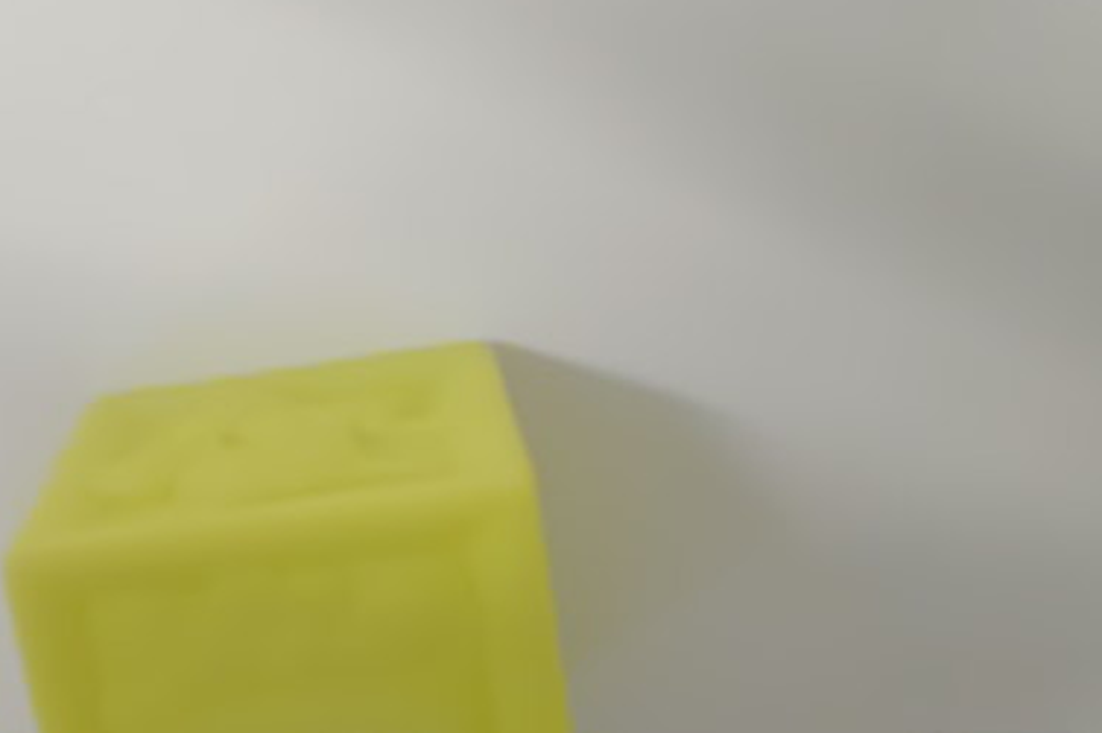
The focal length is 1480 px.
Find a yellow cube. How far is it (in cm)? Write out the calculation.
Position in the image: (276, 576)
Edge pixels: (39, 717), (557, 644)
Size in pixels = √((557 - 39)² + (717 - 644)²) = 523 px
True size ≈ 5.3 cm
Distance from the camera = focal length × true size / size in pixels = 1480 × 5.3 / 523 = 15.0 cm
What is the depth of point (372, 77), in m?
0.181
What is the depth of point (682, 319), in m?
0.189
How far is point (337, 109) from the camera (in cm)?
18.2
